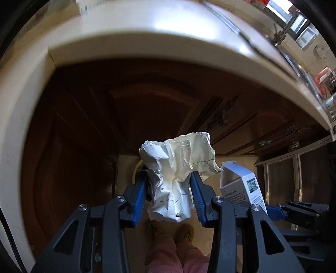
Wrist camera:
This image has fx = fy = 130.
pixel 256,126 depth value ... 367 mm
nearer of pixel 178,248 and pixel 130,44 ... pixel 130,44
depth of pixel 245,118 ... 321 mm
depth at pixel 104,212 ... 62 mm
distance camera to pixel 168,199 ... 95 mm
